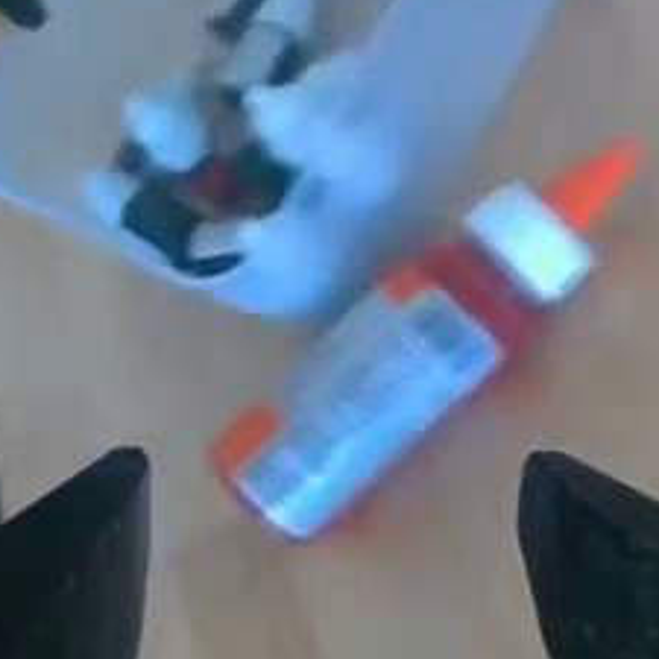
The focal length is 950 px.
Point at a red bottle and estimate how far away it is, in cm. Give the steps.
Position in the image: (446, 320)
Edges: (247, 503), (637, 147)
Size in the image = sqrt((637 - 247)^2 + (503 - 147)^2) = 528 px
True size ≈ 11.7 cm
Depth = focal length * true size / size in the image = 950 * 11.7 / 528 = 21.1 cm
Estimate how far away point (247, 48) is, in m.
0.284
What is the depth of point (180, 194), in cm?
28.5
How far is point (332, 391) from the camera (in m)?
0.212
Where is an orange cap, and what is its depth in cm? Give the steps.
Position in the image: (584, 191)
Edges: (558, 216), (635, 139)
Size in the image = sqrt((635 - 558)^2 + (216 - 139)^2) = 109 px
True size ≈ 2.4 cm
Depth = focal length * true size / size in the image = 950 * 2.4 / 109 = 20.9 cm
